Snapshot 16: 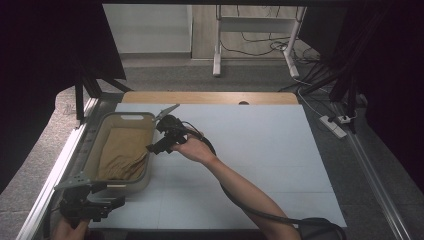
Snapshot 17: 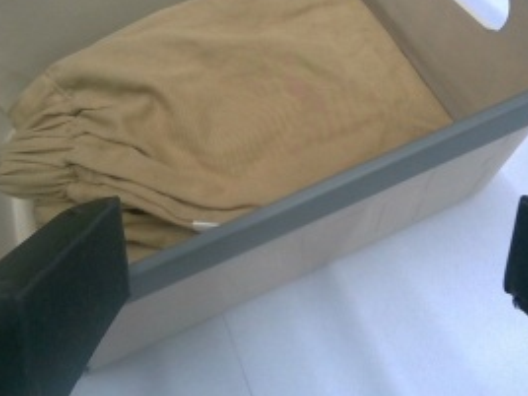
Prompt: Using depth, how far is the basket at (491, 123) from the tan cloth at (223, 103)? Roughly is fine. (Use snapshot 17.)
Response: around 129 mm

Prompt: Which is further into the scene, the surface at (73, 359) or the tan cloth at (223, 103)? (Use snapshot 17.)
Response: the tan cloth at (223, 103)

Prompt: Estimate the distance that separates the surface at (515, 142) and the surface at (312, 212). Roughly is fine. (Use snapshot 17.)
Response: around 100 mm

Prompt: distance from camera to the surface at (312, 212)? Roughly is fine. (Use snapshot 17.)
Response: around 129 mm

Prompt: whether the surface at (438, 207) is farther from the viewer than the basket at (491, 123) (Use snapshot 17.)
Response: yes

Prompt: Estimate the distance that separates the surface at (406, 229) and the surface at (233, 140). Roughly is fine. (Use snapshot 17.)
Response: around 96 mm

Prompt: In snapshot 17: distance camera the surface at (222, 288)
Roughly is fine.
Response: around 167 mm

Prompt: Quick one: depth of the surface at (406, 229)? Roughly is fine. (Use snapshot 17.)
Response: around 207 mm

